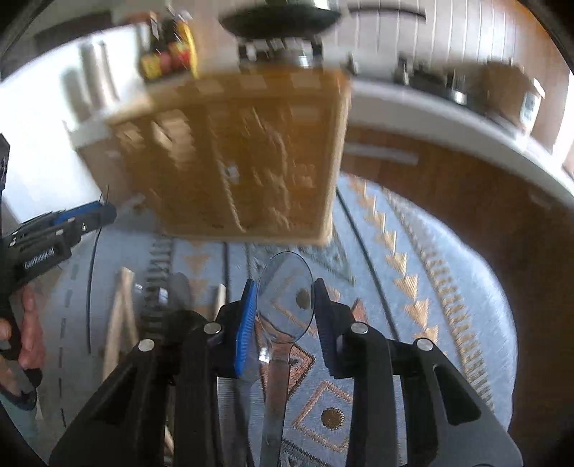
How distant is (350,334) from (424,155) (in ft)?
1.155

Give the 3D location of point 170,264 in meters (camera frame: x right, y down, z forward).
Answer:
(-0.120, 0.032, 0.205)

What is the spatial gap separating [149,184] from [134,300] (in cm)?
11.8

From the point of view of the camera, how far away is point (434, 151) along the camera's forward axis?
0.289 metres

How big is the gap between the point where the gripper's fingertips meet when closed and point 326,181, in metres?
0.089

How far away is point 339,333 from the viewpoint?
0.252ft

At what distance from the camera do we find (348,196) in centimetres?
25.5

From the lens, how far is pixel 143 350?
0.060m

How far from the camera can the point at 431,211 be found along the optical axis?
395mm

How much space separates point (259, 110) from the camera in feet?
0.391

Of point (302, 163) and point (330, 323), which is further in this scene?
point (302, 163)

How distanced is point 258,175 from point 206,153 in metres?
0.043

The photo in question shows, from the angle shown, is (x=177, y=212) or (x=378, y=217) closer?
(x=177, y=212)

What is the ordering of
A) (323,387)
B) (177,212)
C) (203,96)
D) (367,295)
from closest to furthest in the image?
1. (203,96)
2. (323,387)
3. (367,295)
4. (177,212)

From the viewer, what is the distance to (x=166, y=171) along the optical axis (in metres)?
0.165

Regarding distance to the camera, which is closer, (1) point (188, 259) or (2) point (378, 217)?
(1) point (188, 259)

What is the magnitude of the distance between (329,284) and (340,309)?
98mm

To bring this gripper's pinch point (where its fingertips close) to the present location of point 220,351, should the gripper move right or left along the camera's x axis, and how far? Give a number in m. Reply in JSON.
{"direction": "left", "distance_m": 0.024}

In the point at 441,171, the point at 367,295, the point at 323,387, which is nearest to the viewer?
the point at 323,387

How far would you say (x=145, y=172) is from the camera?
0.546 feet

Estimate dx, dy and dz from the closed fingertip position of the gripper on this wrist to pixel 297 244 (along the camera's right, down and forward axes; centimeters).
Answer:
(1.0, -2.6, 8.6)

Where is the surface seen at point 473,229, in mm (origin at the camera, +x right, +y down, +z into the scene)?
(468, -11, 405)

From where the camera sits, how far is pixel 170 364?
0.060 meters

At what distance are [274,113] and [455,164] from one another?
0.361 metres

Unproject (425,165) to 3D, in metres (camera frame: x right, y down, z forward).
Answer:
(0.243, -0.119, 0.318)

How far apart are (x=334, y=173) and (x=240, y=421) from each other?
201 mm

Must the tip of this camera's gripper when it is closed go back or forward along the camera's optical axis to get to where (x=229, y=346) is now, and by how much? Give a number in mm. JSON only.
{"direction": "back", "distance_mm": 59}
